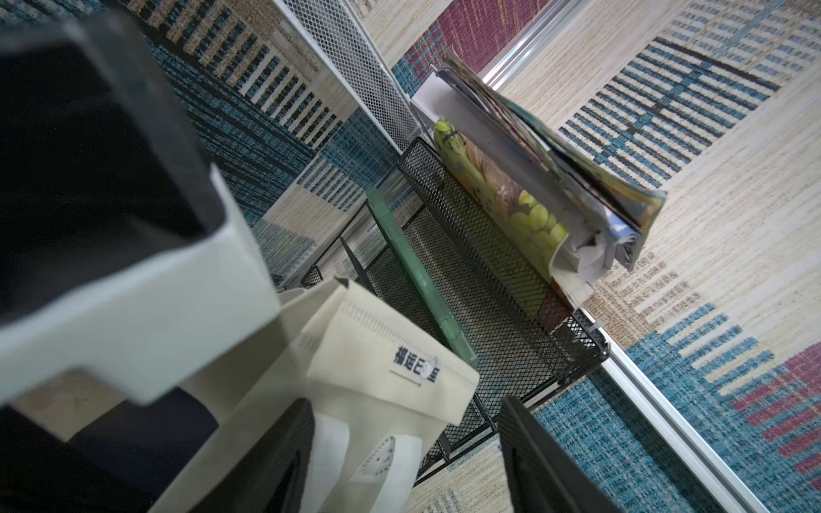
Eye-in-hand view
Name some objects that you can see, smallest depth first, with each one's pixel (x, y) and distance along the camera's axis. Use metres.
- magazine: [625, 212], 0.183 m
- green plastic strip: [455, 340], 0.310 m

